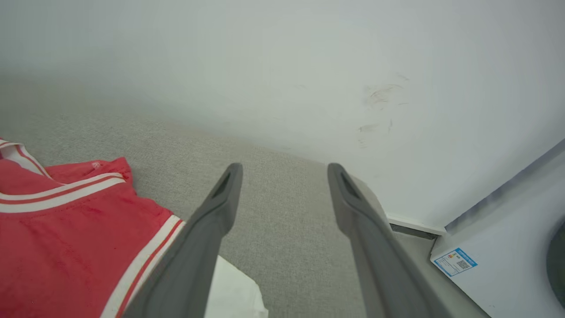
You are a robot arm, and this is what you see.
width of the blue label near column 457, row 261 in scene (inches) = 4.3
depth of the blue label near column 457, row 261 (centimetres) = 71.3
